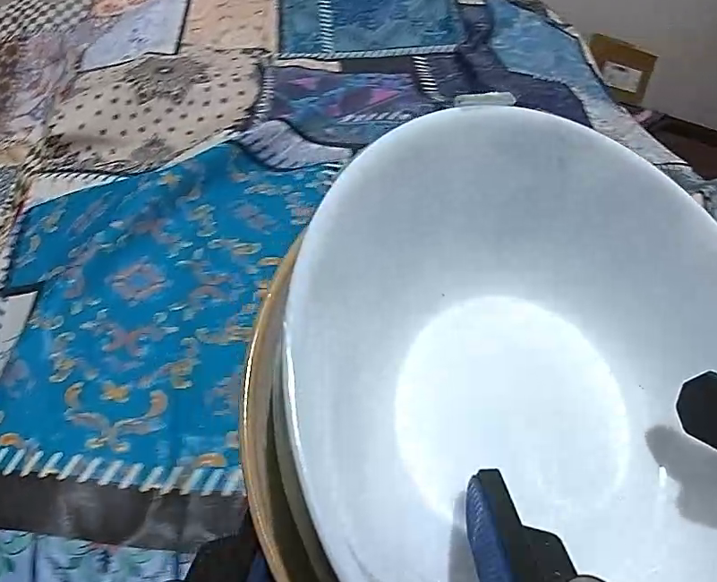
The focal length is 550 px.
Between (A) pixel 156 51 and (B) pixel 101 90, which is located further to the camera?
(A) pixel 156 51

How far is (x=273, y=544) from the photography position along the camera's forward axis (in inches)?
3.25

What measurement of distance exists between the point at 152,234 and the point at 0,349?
0.126 metres

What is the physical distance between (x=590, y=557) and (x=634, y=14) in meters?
2.023

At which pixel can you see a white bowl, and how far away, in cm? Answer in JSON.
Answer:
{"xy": [543, 345], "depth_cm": 14.8}

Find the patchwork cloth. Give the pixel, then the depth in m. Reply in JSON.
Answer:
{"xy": [132, 309], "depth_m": 0.297}

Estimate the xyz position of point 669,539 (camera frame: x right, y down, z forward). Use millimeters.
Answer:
(86, 67, 123)

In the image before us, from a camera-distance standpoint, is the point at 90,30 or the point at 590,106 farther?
the point at 90,30

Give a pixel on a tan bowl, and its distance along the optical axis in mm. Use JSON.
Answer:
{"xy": [263, 488], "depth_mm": 87}

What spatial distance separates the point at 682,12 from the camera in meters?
1.579

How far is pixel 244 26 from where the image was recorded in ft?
2.303

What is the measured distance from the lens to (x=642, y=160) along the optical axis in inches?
5.41

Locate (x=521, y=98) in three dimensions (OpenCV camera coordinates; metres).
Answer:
(0.183, -0.224, 0.588)

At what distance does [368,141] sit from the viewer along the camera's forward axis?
1.506 feet

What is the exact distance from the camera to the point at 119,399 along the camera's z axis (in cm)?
25.8

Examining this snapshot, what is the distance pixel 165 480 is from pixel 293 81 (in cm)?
45.8

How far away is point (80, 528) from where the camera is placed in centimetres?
20.8

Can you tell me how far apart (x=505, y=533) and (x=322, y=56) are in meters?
0.705

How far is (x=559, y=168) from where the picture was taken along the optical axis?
5.44 inches

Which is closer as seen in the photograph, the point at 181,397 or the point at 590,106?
the point at 181,397
